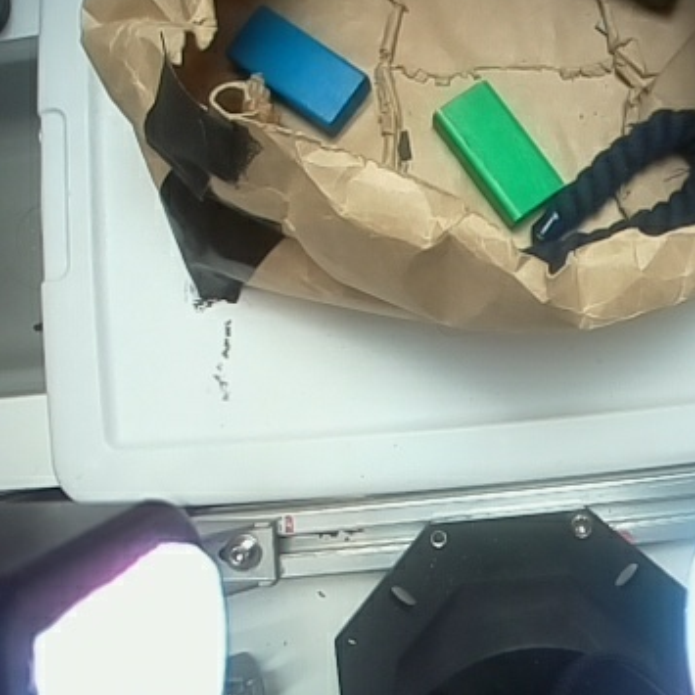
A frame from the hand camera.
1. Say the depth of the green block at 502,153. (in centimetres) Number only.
29.3
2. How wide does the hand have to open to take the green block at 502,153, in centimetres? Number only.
3.4
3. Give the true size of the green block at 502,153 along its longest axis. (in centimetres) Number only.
6.5
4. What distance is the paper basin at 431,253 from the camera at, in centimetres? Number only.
20.1
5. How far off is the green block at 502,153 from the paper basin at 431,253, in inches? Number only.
4.4
